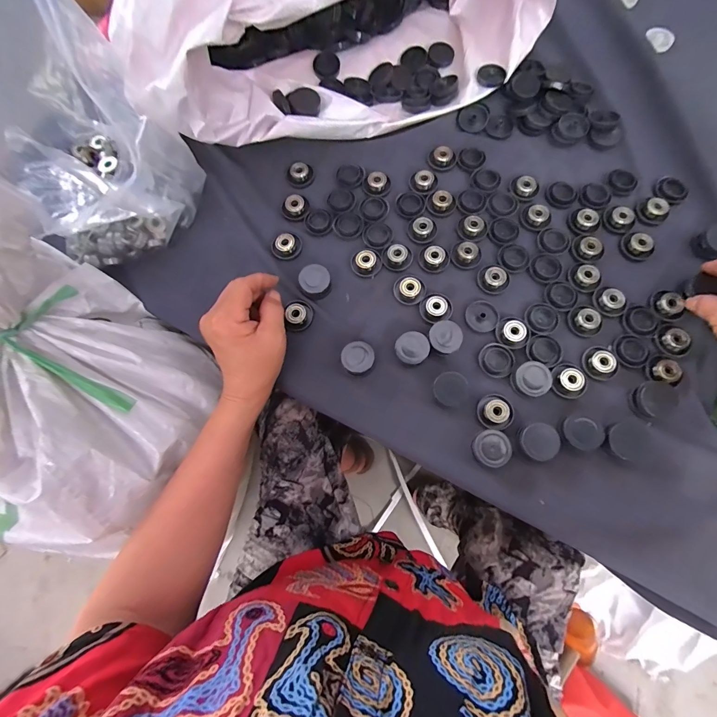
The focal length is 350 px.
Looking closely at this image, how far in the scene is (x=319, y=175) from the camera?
0.422m

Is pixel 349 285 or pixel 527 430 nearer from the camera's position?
pixel 527 430

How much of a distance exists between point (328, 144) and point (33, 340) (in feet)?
1.185

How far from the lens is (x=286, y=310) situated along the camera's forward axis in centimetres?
37.1

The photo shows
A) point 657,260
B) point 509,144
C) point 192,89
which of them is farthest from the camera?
point 509,144

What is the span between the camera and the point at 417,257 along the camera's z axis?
0.388 metres

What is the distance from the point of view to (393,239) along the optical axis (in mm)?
394

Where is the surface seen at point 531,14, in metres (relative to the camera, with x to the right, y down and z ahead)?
(0.201, -0.402, 0.414)

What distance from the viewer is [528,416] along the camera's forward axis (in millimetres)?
340

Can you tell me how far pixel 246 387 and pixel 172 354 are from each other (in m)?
0.120

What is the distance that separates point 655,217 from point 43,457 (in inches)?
24.88

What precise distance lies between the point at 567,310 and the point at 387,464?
537mm

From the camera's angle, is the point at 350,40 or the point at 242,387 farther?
the point at 350,40

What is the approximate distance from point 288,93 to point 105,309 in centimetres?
30.7

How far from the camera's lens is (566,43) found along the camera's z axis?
1.462ft

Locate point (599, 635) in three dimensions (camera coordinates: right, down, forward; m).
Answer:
(0.444, 0.510, 0.653)

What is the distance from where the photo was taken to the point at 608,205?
1.294 feet

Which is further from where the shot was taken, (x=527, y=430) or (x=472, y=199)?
(x=472, y=199)

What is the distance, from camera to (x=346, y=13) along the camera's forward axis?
0.459 meters

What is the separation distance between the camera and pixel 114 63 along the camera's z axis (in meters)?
0.307

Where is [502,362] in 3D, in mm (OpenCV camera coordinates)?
(144, 4, 353)

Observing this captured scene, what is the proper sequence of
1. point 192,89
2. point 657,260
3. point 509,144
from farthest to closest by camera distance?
point 509,144
point 657,260
point 192,89

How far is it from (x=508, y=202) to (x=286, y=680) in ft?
1.522
